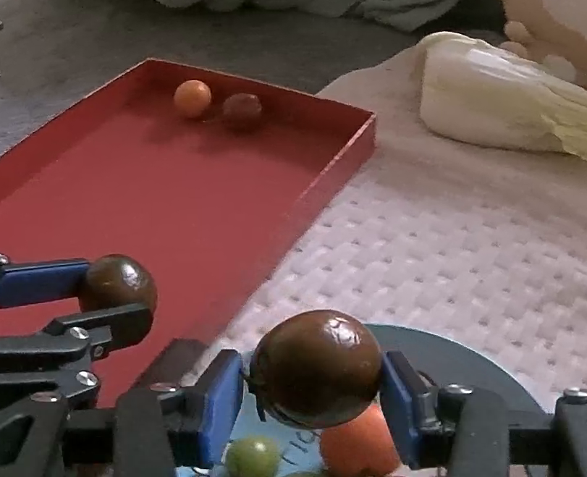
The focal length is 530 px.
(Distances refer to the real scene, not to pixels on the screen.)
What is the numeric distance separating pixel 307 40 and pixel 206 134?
0.650 ft

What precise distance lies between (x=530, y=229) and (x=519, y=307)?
0.072 m

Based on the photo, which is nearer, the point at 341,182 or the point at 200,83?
the point at 341,182

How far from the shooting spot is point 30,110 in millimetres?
490

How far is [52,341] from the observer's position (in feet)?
0.556

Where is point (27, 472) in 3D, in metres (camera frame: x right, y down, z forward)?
(-0.038, 0.033, 0.066)

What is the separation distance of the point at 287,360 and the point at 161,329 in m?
0.191

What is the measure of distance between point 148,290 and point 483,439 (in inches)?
7.32

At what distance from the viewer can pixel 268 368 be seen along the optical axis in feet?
0.445

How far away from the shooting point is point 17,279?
206 millimetres

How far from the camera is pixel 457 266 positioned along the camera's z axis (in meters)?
0.338

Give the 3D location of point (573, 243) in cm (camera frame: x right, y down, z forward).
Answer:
(19.6, 0.4, 34.5)

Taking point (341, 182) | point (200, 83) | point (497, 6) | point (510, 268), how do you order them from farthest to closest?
point (497, 6), point (200, 83), point (341, 182), point (510, 268)

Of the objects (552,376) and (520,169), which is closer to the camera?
(552,376)

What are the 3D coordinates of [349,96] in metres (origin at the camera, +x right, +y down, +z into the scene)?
(0.048, -0.125, 0.464)

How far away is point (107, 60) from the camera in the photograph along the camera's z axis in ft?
1.825

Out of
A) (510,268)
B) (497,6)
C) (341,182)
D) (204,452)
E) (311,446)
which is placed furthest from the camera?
(497,6)

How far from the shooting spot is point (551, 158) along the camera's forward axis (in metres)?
0.409

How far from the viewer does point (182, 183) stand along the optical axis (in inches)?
15.72

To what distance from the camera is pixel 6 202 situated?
15.49 inches

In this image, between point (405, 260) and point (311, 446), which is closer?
point (311, 446)

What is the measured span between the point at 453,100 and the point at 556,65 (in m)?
0.125

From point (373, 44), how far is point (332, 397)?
500 mm
